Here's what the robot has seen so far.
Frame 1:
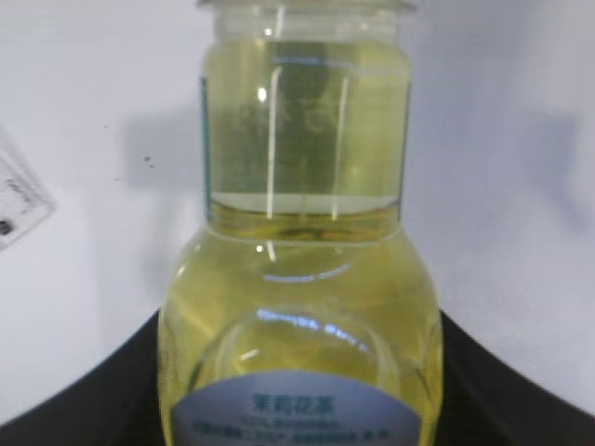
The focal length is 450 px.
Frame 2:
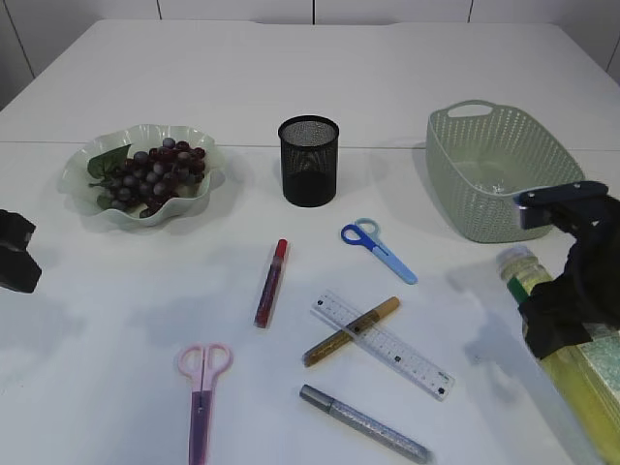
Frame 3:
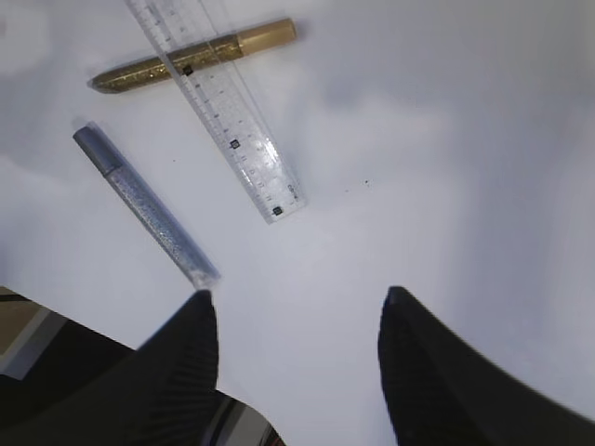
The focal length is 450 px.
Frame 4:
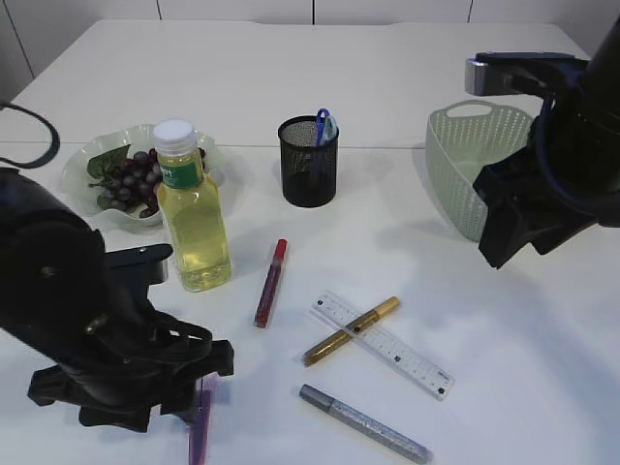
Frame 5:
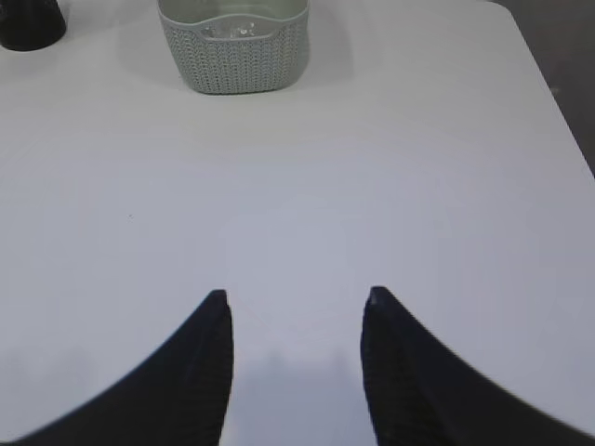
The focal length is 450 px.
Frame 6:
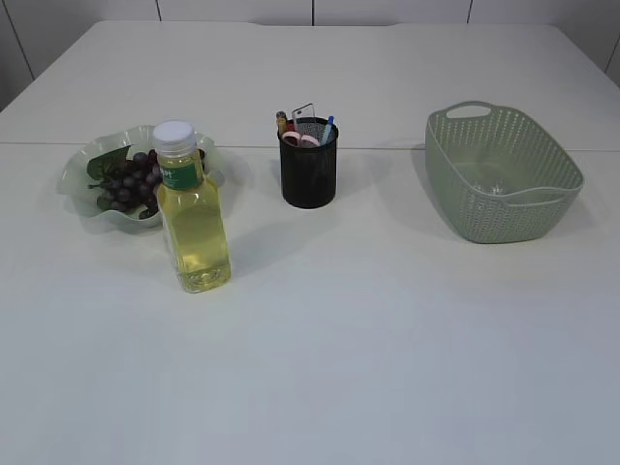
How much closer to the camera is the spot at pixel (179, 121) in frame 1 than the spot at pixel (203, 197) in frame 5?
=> 25.4cm
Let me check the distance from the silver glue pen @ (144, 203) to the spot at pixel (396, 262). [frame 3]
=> 16.6cm
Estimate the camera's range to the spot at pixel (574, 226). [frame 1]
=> 17.0cm
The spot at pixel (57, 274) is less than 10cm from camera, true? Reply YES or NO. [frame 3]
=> NO
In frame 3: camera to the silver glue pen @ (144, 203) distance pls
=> 29.6cm
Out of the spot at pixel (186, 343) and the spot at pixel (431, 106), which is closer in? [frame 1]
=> the spot at pixel (186, 343)
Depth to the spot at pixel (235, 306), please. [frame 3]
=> 31.3cm
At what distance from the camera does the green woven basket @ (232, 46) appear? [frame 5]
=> 44.4cm
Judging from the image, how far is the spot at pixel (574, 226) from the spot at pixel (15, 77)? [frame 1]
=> 20.6cm
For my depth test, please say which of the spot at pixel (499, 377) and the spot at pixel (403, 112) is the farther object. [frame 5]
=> the spot at pixel (403, 112)
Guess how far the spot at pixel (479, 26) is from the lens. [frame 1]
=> 15.3cm
